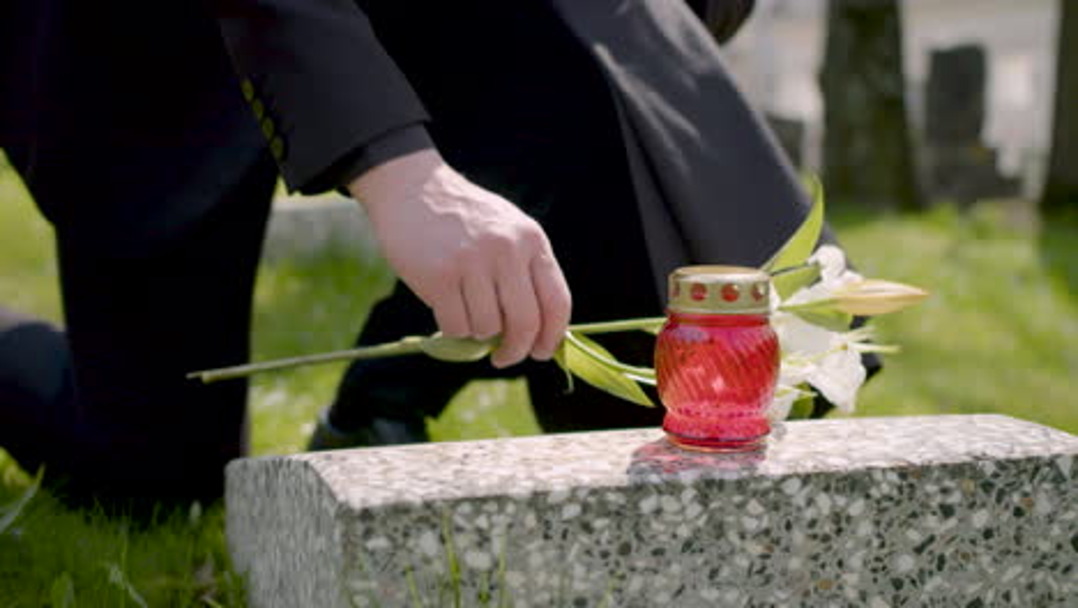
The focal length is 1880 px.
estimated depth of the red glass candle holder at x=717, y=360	1.22 m.
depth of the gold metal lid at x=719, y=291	1.20 m.
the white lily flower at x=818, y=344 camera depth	1.34 m.
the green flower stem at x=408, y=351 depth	1.31 m.
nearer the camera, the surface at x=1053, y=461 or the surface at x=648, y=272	The surface at x=1053, y=461.
